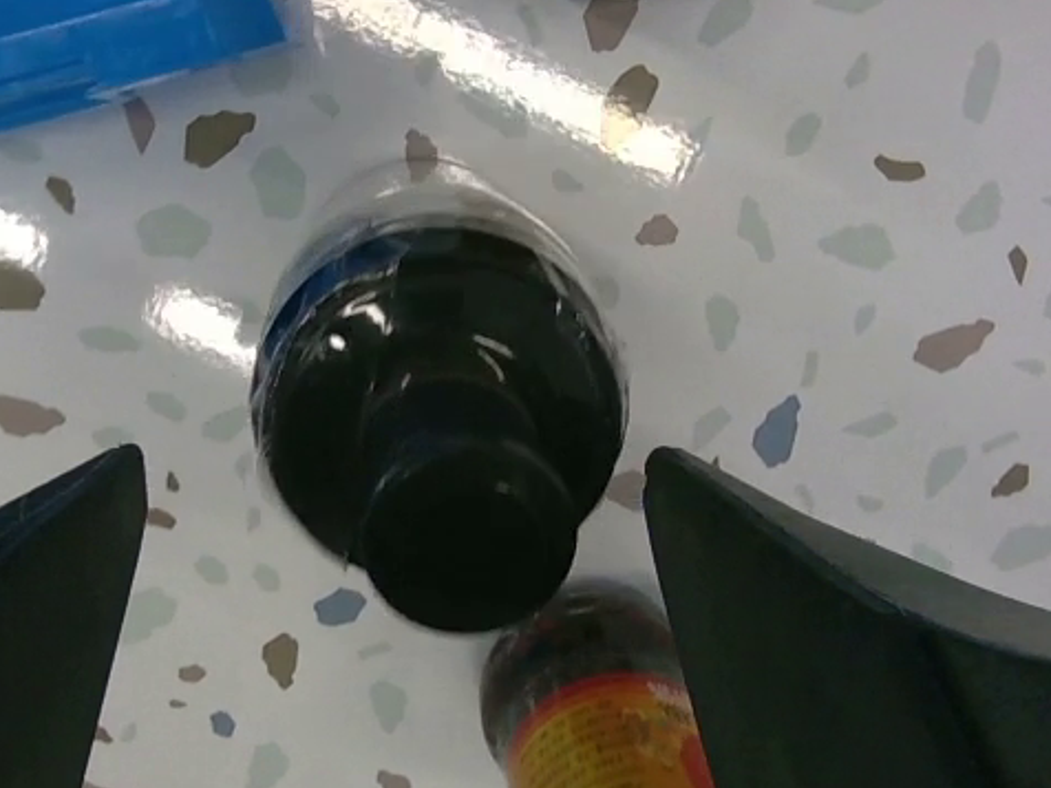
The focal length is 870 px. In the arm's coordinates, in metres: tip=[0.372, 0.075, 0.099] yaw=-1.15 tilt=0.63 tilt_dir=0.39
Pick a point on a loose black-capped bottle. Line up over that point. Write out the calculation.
Loose black-capped bottle: at (440, 407)
Going straight down, the gripper lands at: (393, 468)
Error right in the picture ≈ 0.005 m
Error up in the picture ≈ 0.024 m
Picture right, in the arm's axes = (cos(yaw), sin(yaw)) = (cos(-1.15), sin(-1.15)) = (0.408, -0.913)
Picture up, in the arm's axes = (-sin(yaw), cos(yaw)) = (0.913, 0.408)
Move = error right × picture right + error up × picture up = 0.005 × (0.408, -0.913) + 0.024 × (0.913, 0.408) = (0.024, 0.005) m
Goal = tip + move = (0.372, 0.075) + (0.024, 0.005) = (0.396, 0.080) m
Distance to move = √(0.024² + 0.005²) = 0.025 m
Lined up already (within 0.02 m)? 0.025 ≥ 0.02, so no
